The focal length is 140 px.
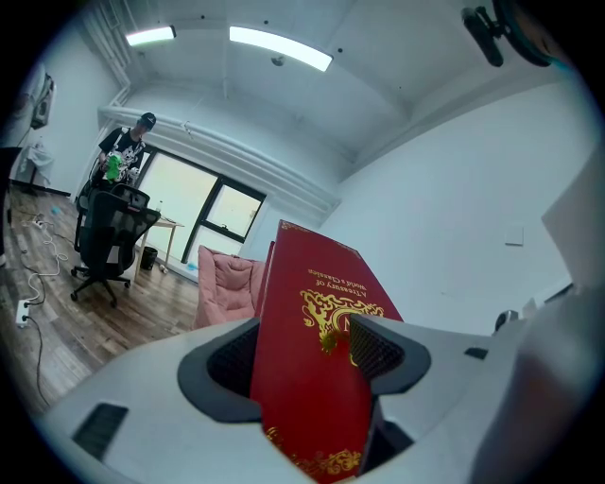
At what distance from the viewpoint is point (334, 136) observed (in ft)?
7.451

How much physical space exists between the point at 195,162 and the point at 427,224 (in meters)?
3.193

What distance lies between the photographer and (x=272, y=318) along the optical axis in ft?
0.335

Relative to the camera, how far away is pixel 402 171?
3.478 ft

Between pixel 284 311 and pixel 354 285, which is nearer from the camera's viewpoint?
pixel 284 311

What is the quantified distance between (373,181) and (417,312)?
4.566 feet

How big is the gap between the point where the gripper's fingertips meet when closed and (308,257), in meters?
0.058

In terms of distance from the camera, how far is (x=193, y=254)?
6.775 ft

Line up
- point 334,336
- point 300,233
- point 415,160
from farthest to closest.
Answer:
1. point 415,160
2. point 300,233
3. point 334,336

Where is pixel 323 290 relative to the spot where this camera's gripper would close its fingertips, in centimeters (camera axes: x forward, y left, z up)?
(2.0, -0.9, 0.9)

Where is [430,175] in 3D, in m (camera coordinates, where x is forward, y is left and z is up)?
(0.765, -0.893, 0.490)

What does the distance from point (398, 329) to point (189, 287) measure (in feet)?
7.379

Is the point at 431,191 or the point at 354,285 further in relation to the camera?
the point at 431,191

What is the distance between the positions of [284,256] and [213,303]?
672 mm

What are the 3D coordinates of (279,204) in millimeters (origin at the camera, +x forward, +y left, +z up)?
(2254, 425, 638)

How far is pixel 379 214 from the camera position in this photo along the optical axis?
116.7 centimetres

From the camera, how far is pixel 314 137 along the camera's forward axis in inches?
87.54

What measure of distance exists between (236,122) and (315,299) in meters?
2.865

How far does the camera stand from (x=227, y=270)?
85.4 centimetres

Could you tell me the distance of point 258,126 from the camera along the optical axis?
6.246ft

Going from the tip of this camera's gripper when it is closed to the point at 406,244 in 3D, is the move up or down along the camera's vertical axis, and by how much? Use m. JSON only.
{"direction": "up", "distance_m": 0.049}

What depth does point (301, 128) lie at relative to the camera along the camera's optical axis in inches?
84.30

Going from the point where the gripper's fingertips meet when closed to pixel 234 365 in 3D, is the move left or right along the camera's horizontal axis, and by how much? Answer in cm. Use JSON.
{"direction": "left", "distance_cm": 5.1}

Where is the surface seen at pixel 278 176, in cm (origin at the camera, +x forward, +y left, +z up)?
(200.8, 40.7, 101.9)

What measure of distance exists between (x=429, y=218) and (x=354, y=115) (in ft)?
6.786

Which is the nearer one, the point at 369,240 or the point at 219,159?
the point at 369,240

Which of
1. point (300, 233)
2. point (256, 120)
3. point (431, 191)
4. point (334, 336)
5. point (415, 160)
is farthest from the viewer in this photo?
point (256, 120)
